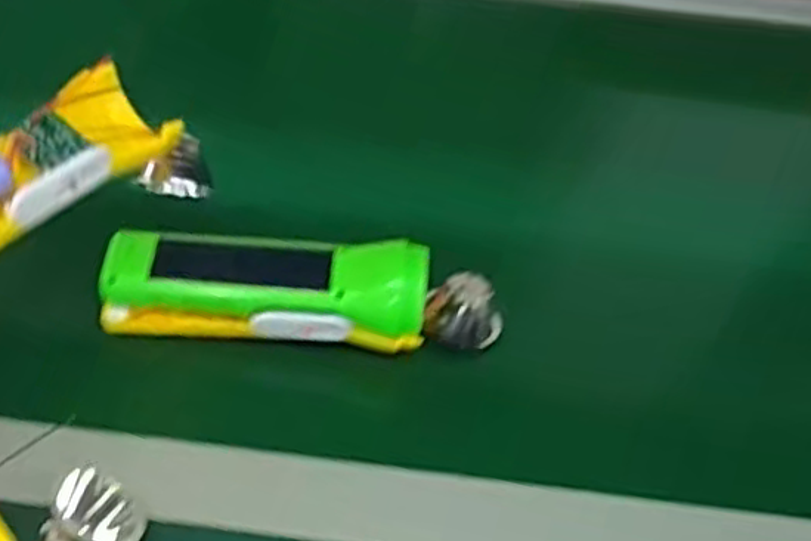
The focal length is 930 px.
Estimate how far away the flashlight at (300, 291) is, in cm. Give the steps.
Edges: (98, 286), (497, 304)
Real span ≈ 20.6 cm
Apparent span = √((497 - 98)² + (304 - 286)²) = 399 px
Distance from the camera = focal length × real span / apparent span = 930 × 20.6 / 399 = 48.0 cm
